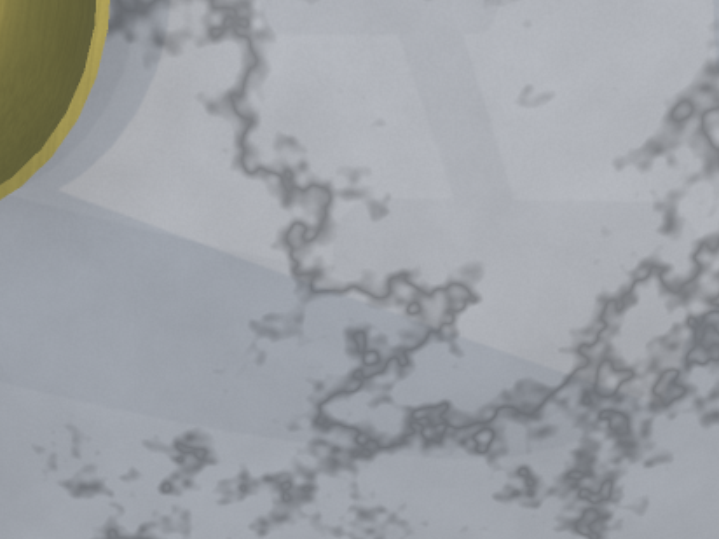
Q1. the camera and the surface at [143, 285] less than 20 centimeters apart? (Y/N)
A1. N

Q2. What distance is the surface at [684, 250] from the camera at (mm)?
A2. 249

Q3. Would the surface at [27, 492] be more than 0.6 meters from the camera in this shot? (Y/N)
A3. N

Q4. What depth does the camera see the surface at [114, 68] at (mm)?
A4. 220

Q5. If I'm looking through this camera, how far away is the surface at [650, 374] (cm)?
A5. 26.4

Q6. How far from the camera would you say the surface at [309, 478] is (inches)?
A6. 10.7

